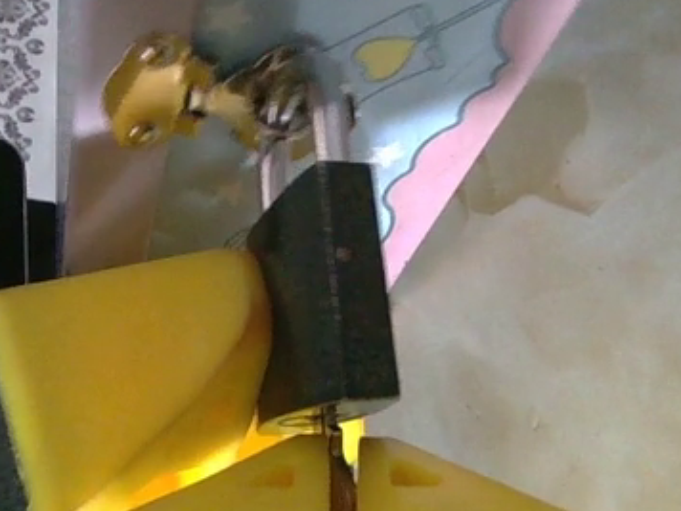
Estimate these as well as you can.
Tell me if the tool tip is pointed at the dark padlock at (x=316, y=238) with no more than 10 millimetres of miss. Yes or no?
no
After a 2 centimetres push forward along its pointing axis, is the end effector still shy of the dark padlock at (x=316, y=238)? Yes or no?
no
